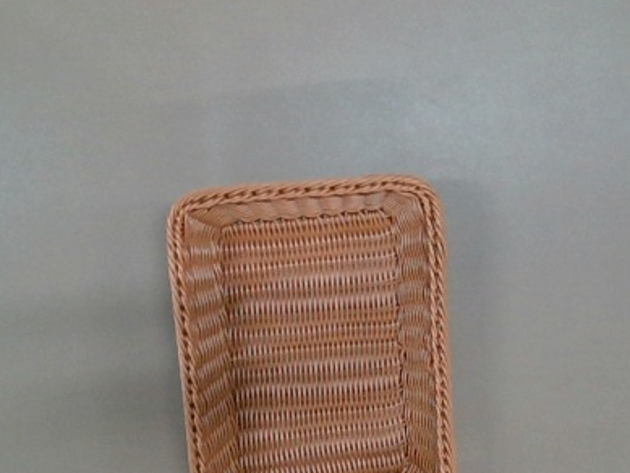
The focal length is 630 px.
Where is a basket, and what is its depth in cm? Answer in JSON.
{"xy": [308, 284], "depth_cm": 61.1}
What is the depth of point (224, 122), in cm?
59.7
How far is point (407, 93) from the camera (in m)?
0.597
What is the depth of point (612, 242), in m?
0.615
